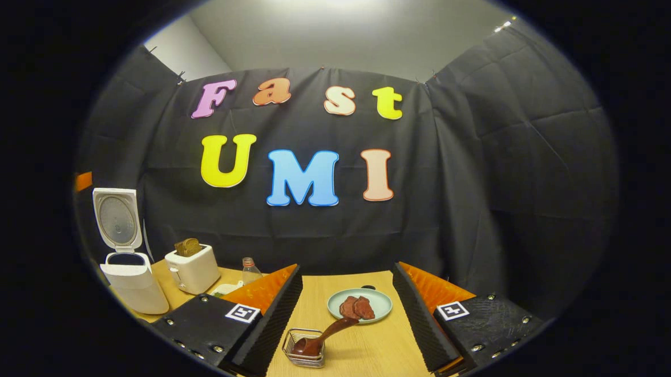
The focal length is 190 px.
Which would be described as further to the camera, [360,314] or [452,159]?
[452,159]

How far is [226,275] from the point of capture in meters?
0.604

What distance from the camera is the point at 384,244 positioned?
859 mm

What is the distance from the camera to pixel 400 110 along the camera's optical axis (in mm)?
994

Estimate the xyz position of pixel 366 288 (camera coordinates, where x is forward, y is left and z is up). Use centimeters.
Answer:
(52.2, -9.6, -38.0)

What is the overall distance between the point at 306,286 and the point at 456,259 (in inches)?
26.96

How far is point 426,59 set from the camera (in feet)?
5.058

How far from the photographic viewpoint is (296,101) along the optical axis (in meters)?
0.927

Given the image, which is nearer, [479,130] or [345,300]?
[345,300]

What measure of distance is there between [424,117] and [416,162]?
0.382 metres

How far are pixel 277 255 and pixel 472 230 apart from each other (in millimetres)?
957

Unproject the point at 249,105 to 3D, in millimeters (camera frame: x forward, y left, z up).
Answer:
(879, 504, 538)

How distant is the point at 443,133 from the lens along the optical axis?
3.057ft

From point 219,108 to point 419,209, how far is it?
4.350 ft

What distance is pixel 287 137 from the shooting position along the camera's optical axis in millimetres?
899

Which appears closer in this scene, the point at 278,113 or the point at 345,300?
the point at 345,300

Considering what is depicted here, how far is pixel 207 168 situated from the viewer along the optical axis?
0.811 metres
